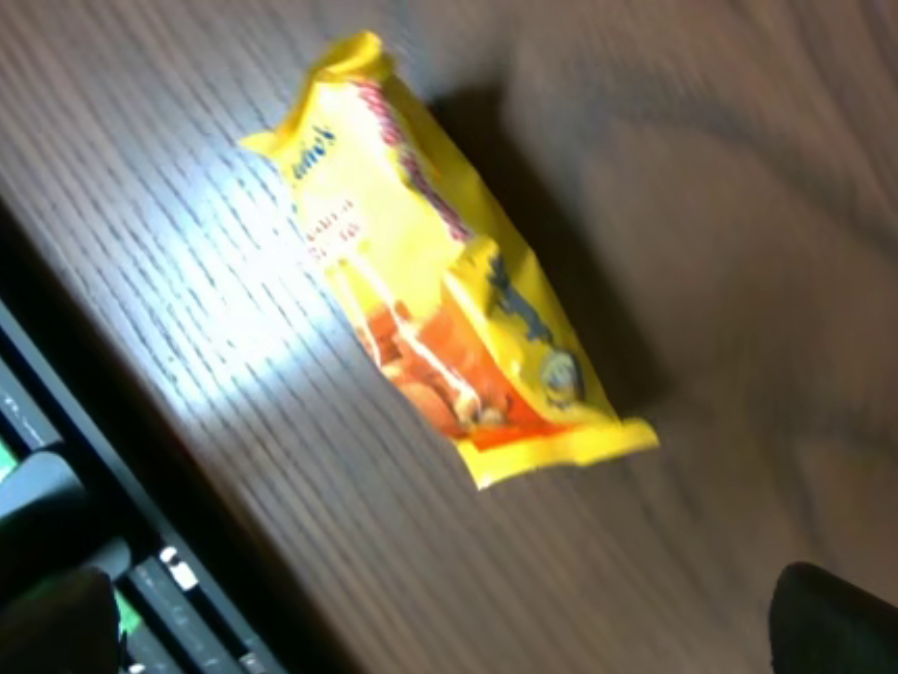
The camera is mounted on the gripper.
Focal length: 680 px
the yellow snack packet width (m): 0.045
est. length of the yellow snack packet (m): 0.109
